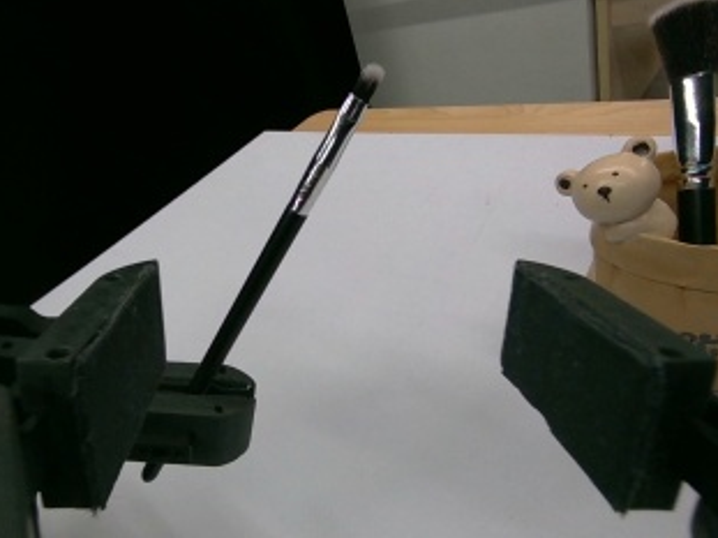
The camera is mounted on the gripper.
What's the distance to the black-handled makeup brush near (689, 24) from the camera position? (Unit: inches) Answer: approx. 7.6 inches
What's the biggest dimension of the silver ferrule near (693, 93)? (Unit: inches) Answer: approx. 1.8 inches
